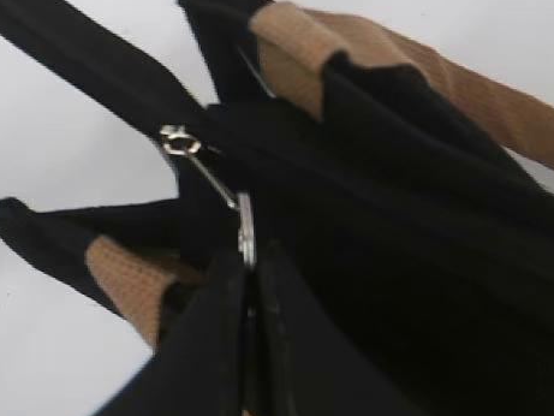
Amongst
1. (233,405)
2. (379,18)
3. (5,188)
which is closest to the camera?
(233,405)

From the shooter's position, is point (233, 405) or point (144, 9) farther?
point (144, 9)

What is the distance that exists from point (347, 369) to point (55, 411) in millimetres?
322

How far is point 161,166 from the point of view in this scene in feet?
1.230

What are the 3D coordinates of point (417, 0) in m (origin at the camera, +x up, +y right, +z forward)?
(0.122, 0.083, 0.346)

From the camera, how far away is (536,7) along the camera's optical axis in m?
0.320

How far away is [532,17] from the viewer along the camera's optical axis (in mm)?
319

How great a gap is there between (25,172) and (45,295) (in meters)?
0.093

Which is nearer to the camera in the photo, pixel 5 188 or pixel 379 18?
pixel 379 18

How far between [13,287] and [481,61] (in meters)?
0.321

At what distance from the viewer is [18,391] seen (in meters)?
0.365

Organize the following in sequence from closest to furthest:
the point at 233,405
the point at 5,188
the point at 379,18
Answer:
the point at 233,405 < the point at 379,18 < the point at 5,188

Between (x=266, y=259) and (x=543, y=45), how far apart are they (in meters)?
0.264

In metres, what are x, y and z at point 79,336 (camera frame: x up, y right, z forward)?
(-0.078, -0.120, 0.361)

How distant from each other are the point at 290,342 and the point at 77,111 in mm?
368

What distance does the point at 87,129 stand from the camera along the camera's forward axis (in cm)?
40.5

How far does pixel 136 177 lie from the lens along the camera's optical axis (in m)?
0.380

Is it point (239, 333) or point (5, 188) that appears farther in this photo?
point (5, 188)

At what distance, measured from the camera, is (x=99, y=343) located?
0.355m

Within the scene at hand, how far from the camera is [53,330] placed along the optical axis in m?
0.369

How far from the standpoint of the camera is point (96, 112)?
406 millimetres

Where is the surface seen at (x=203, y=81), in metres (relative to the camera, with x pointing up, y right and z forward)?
(0.083, -0.048, 0.382)

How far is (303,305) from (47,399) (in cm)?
31.3
